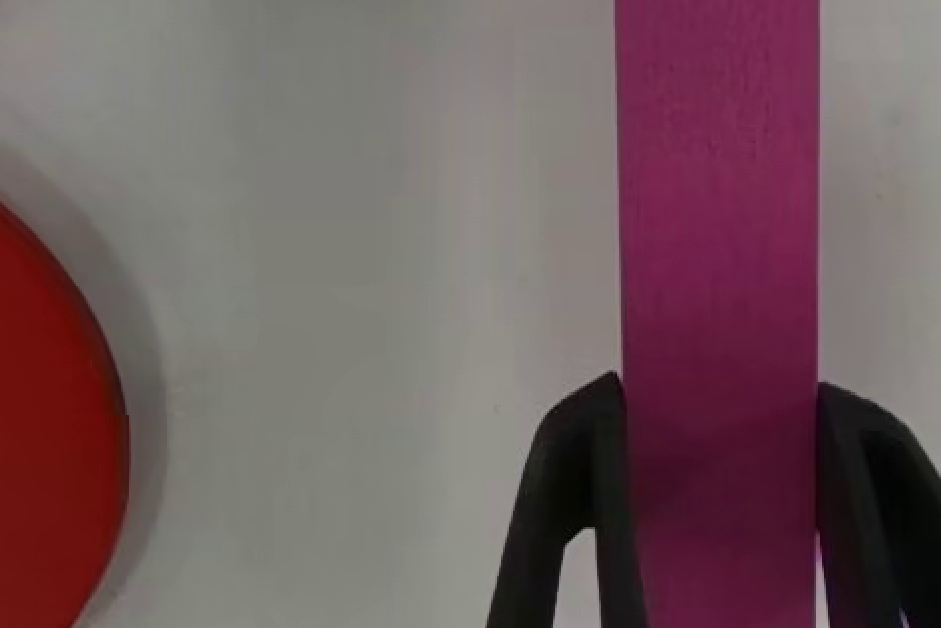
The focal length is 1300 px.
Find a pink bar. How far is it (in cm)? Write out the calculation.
Location: (718, 35)
Edges: (624, 353), (817, 353)
Size in pixels = 817 − 624 = 193 px
Physical size ≈ 1.8 cm
Depth = focal length × physical size ÷ size in pixels = 1300 × 1.8 ÷ 193 = 12.1 cm
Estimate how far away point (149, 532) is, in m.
0.16
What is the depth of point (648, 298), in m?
0.12
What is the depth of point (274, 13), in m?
0.14
